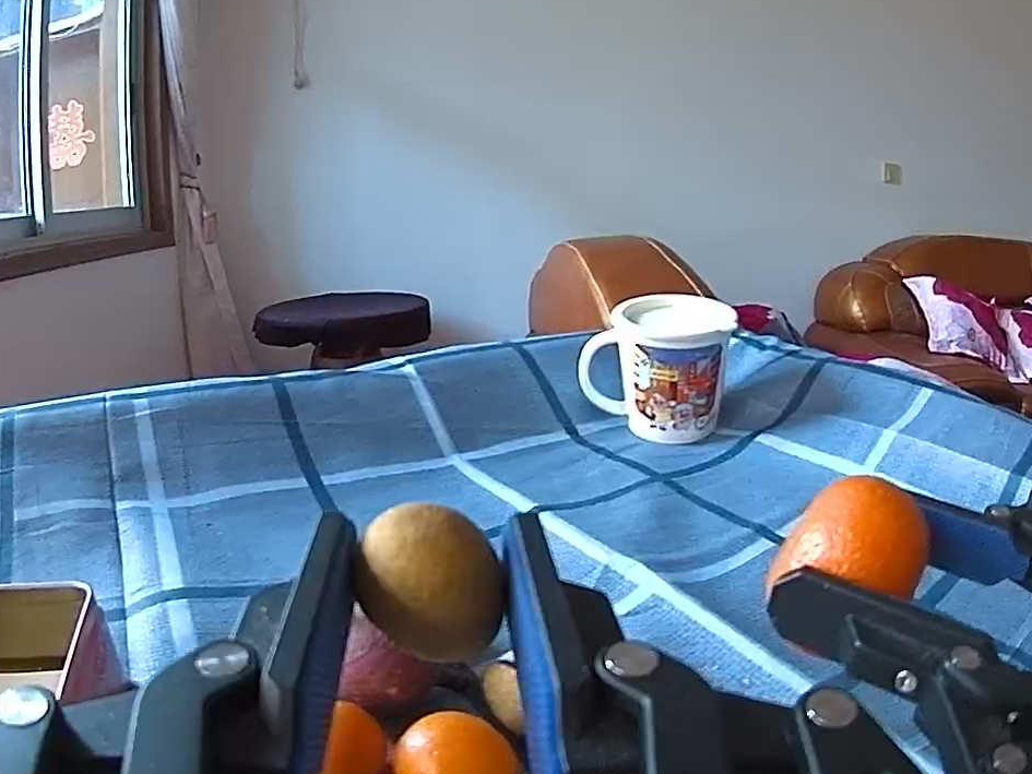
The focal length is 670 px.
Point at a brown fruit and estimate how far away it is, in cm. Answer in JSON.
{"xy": [431, 590], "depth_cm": 10.2}
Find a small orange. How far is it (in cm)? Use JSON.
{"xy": [455, 766], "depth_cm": 17.3}
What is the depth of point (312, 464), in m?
0.44
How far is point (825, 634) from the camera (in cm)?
11.6
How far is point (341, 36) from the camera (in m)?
2.38
